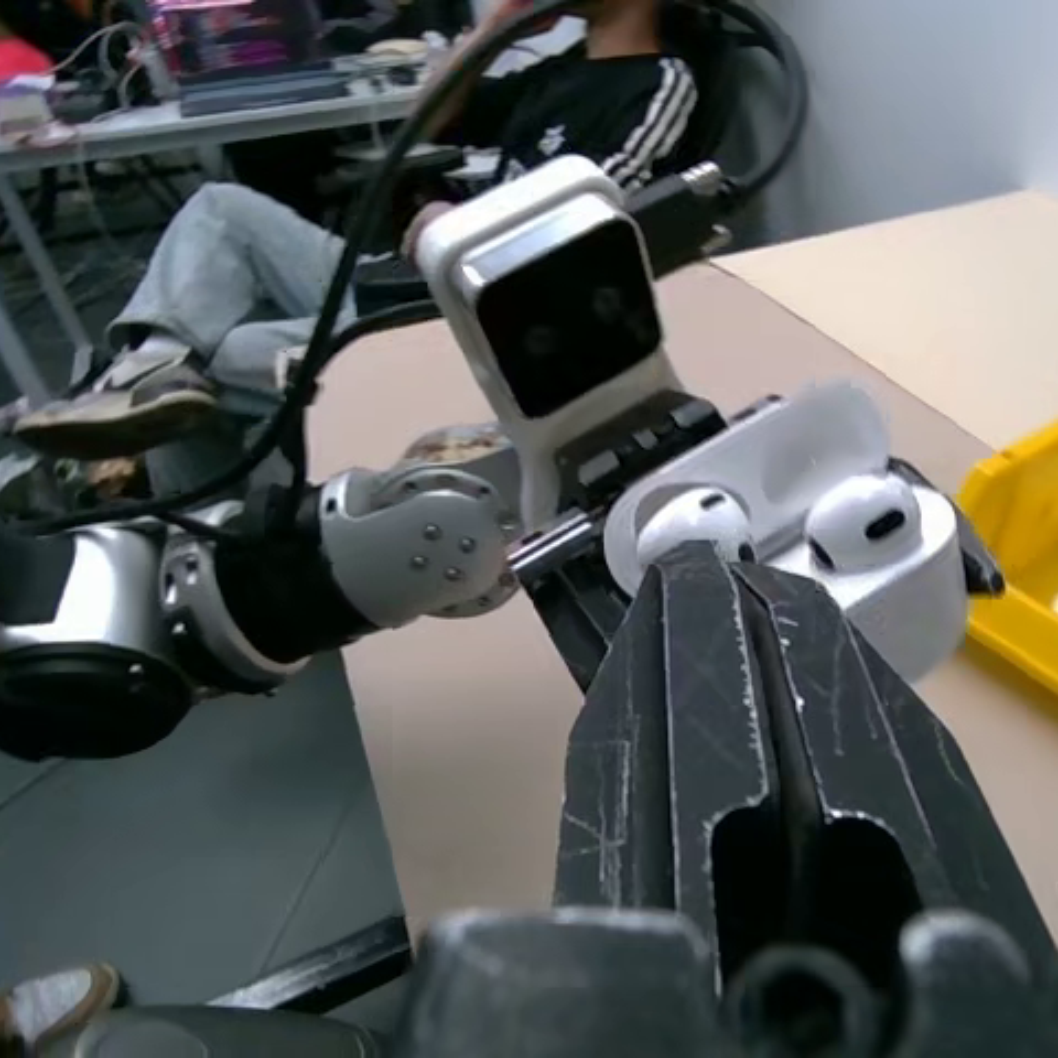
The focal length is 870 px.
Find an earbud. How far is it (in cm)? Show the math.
Position in the image: (862, 527)
Edges: (807, 541), (918, 504)
Size in the image = √((918 − 807)² + (541 − 504)²) = 117 px
Physical size ≈ 1.8 cm
Distance = focal length × physical size / size in the image = 870 × 1.8 / 117 = 13.4 cm
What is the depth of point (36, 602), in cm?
26.1
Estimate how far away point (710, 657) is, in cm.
7.1
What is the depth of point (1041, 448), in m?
0.370
